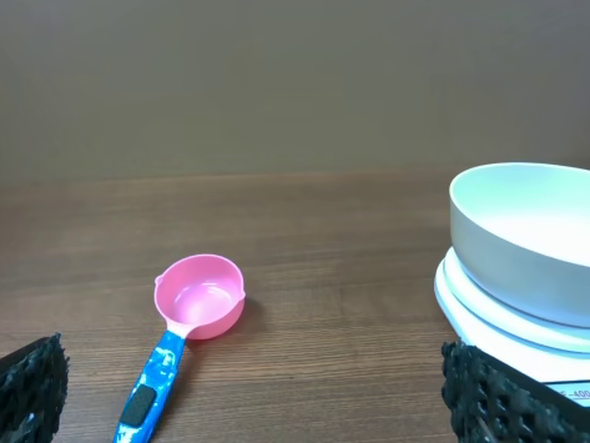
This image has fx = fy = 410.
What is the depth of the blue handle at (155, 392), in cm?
27.3
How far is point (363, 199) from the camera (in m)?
0.541
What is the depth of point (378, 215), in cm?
49.9
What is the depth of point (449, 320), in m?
0.330
